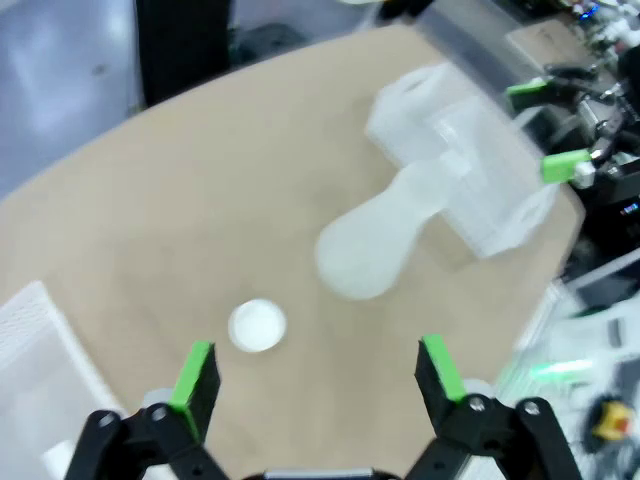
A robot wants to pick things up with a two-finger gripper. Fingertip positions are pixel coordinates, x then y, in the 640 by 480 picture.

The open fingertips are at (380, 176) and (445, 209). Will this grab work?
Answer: Yes

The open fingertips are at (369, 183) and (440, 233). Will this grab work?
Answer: Yes

